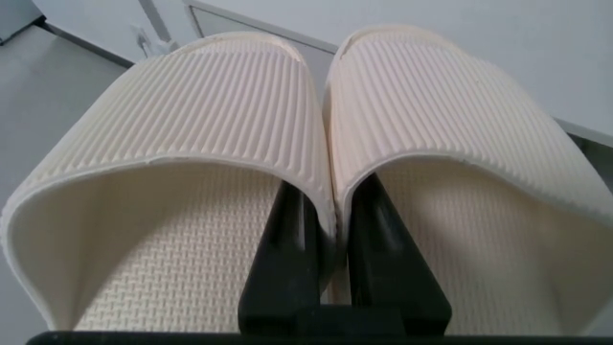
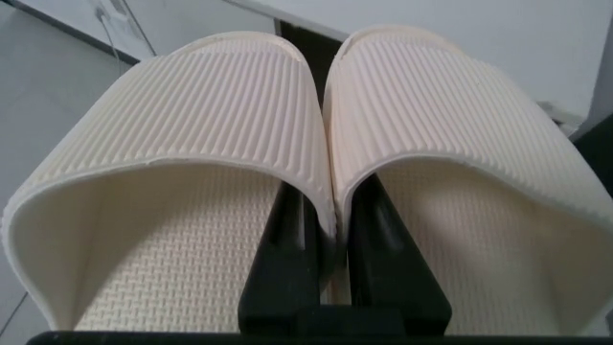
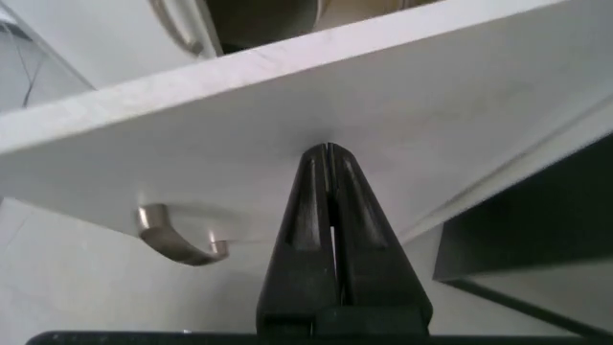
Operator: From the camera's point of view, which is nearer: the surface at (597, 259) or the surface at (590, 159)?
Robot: surface at (597, 259)
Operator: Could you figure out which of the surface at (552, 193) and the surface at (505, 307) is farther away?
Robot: surface at (505, 307)
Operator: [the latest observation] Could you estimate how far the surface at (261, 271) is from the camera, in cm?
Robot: 87.3
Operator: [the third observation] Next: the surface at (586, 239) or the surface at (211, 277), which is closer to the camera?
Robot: surface at (586, 239)
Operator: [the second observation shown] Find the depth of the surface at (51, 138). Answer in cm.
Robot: 117.3
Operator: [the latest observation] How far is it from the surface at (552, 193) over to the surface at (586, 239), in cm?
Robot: 10.4
